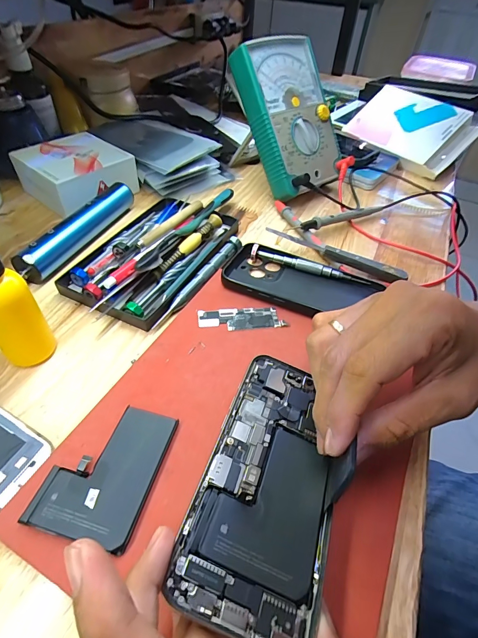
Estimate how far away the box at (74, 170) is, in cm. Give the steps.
Edges: (24, 190), (132, 154)
Real size ≈ 13.5 cm
Size in pixels = √((132 − 24)² + (190 − 154)²) = 114 px
Focal length ≈ 350 px
Distance from the camera = focal length × real size ÷ size in pixels = 350 × 13.5 ÷ 114 = 41.4 cm
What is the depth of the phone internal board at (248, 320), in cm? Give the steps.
Edges: (198, 327), (286, 322)
Real size ≈ 7.4 cm
Size in pixels = √((286 − 198)² + (327 − 322)²) = 88 px
Distance from the camera = focal length × real size ÷ size in pixels = 350 × 7.4 ÷ 88 = 29.4 cm
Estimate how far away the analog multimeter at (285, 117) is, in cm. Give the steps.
Edges: (257, 38), (305, 191)
Real size ≈ 18.9 cm
Size in pixels = √((305 − 257)² + (191 − 38)²) = 160 px
Distance from the camera = focal length × real size ÷ size in pixels = 350 × 18.9 ÷ 160 = 41.3 cm
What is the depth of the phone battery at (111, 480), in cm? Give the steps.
Edges: (128, 407), (72, 540)
Real size ≈ 8.4 cm
Size in pixels = √((128 − 72)² + (540 − 407)²) = 144 px
Distance from the camera = focal length × real size ÷ size in pixels = 350 × 8.4 ÷ 144 = 20.4 cm
